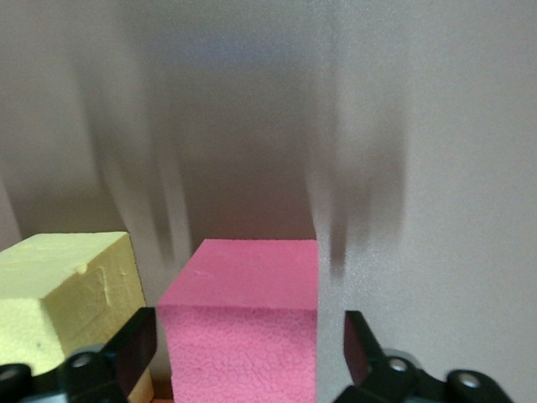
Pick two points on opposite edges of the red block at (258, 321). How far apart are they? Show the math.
True size: about 5.7 cm
Edge pixels: (161, 321), (316, 321)
Apparent size = 316 - 161 = 155 px
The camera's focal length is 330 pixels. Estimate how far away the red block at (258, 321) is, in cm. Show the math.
Depth = focal length * true size / apparent size = 330 * 5.7 / 155 = 12.1 cm
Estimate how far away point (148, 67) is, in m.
0.151
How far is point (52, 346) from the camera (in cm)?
12.9
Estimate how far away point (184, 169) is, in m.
0.165
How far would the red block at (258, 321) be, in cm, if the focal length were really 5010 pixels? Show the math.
Depth = focal length * true size / apparent size = 5010 * 5.7 / 155 = 184.2 cm
